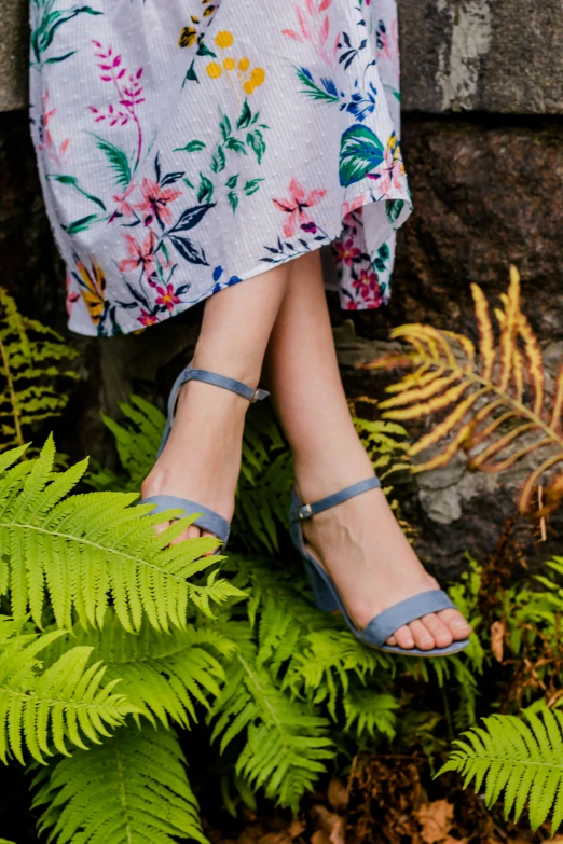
What's the spatial distance between the green fern frond @ (269, 728) and the blue sandal @ (183, 503)? Round it. approx. 23 centimeters
For my lab report, what is the width of the green fern frond @ (269, 728)? Round it. approx. 10 centimeters
